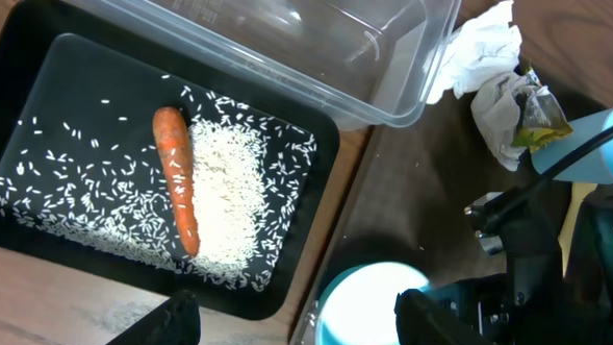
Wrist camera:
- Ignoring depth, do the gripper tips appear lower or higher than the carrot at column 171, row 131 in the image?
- lower
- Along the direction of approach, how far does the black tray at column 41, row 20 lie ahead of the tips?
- 22 cm
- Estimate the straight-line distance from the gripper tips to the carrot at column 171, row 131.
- 22 cm
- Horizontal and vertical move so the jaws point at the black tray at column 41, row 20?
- 20 cm to the left, 7 cm up
